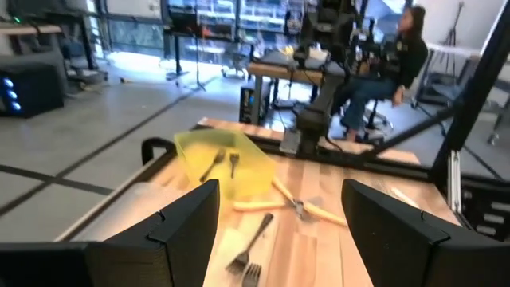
Query: In the gripper frame, what is the left/right and up/down move toward the dark fork at (236, 267) (cm)? Tell me briefly.
Result: About 4.7 centimeters to the left and 28.0 centimeters down.
Query: Along the line the hand is pointing, how far ahead of the fingertips does the dark fork at (236, 267) lie (cm)? Tell me briefly.
Result: Around 23.7 centimeters forward.
